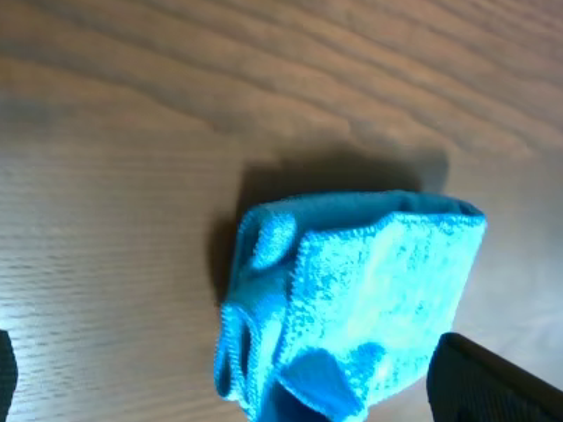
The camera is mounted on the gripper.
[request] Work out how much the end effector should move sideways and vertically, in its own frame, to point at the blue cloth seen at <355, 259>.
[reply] Shift 0.062 meters to the right and 0.041 meters down.
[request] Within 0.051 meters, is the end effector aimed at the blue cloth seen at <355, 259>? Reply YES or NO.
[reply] NO
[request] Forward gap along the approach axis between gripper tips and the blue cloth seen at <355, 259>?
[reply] 0.097 meters or so.
